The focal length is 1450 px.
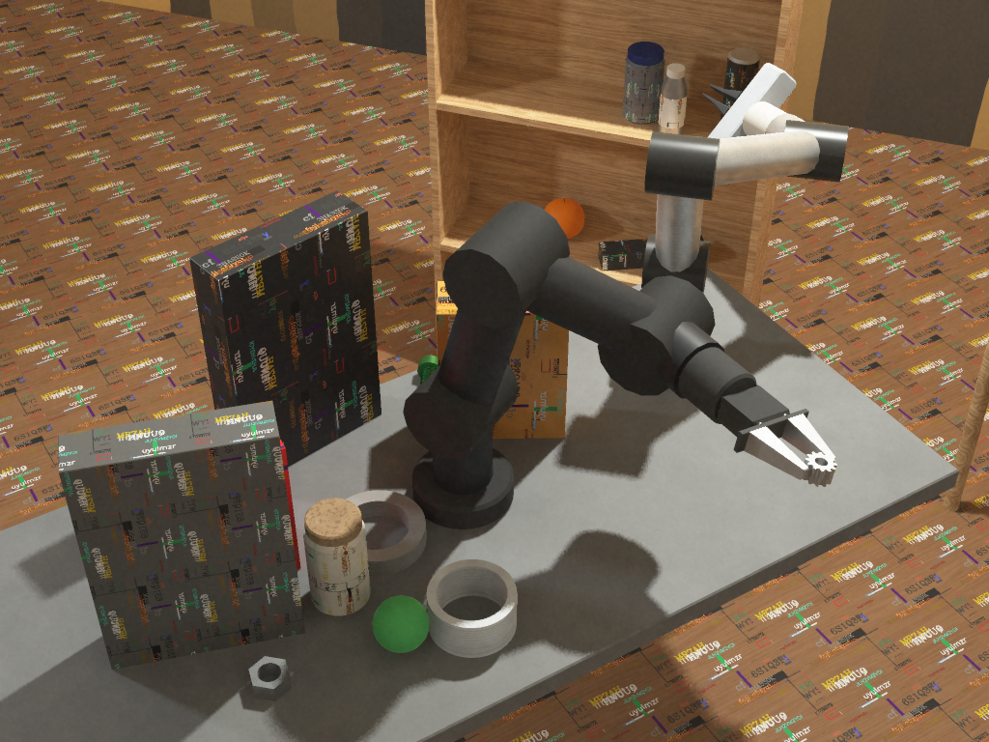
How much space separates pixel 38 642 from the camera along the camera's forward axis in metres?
1.543

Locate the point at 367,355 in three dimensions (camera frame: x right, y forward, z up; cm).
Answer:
(-15.2, 174.6, 1.9)

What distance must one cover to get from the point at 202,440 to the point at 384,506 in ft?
1.168

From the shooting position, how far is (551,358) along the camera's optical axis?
67.12 inches

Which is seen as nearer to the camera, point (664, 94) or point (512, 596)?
point (512, 596)

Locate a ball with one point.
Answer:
(401,624)

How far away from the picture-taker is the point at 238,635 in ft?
5.014

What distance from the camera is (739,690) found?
2.341m

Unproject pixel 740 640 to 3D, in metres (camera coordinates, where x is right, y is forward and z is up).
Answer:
(0.409, 2.420, -0.447)

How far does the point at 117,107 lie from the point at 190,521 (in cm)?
259.3

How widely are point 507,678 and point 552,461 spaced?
331 millimetres

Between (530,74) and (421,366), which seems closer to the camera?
(421,366)

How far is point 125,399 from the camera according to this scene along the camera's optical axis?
288.9 centimetres

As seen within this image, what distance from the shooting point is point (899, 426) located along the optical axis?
5.913 ft

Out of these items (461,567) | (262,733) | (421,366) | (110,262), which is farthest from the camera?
(110,262)

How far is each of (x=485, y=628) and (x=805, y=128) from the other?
759 mm

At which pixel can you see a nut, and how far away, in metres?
(266, 670), 1.503 metres

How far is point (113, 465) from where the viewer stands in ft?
4.403

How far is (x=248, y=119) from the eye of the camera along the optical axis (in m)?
3.723
